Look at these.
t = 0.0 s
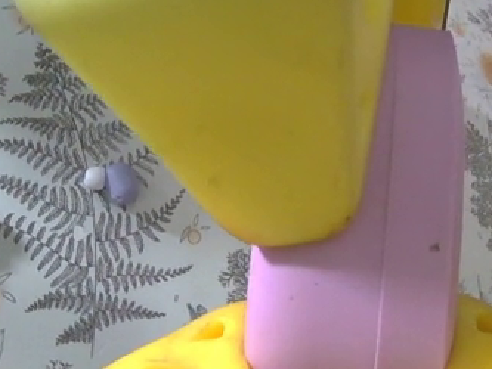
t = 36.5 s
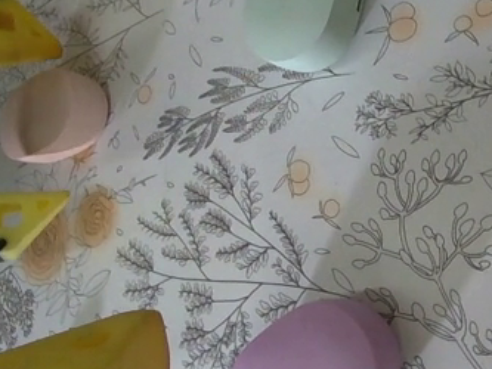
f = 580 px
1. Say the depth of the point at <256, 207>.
234mm
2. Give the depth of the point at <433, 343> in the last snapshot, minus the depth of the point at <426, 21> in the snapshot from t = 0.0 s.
78mm
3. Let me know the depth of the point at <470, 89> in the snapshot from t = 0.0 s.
482mm
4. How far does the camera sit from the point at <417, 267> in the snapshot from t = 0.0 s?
66mm
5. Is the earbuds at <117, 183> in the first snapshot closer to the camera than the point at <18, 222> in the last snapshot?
No
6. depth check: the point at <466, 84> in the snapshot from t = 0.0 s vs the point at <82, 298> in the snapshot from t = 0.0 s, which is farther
The point at <466, 84> in the snapshot from t = 0.0 s
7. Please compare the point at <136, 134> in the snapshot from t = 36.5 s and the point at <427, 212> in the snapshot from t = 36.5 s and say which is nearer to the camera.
The point at <427, 212> in the snapshot from t = 36.5 s
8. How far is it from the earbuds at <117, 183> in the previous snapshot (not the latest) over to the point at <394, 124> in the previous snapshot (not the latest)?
248mm
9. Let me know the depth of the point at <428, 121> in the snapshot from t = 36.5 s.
189mm
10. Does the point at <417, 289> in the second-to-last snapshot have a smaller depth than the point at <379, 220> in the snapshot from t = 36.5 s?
Yes
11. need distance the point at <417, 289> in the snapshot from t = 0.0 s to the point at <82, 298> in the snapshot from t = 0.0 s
244mm
